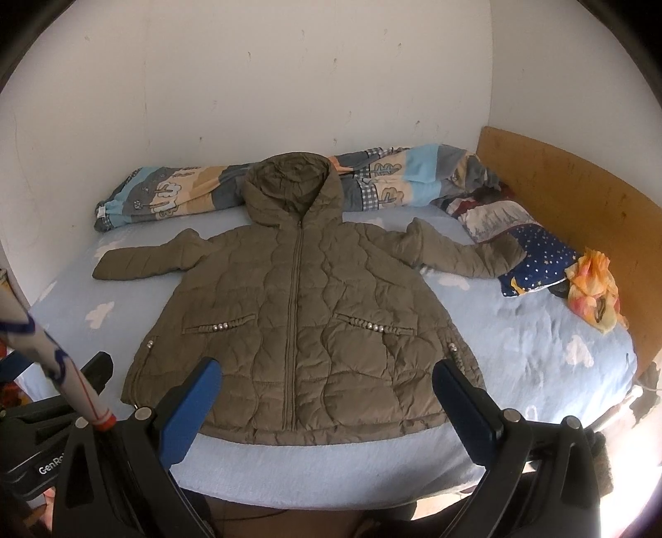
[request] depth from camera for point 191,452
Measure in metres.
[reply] 0.254 metres from the camera.
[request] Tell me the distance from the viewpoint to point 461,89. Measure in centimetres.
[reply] Roughly 92.8 centimetres.
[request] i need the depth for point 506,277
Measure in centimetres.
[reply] Around 56.0 centimetres.
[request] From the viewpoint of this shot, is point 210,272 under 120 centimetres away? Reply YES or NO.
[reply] YES
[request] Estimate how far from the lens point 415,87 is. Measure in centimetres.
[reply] It's about 95.6 centimetres away.
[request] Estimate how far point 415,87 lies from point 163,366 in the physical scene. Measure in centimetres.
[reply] approx 147.9 centimetres
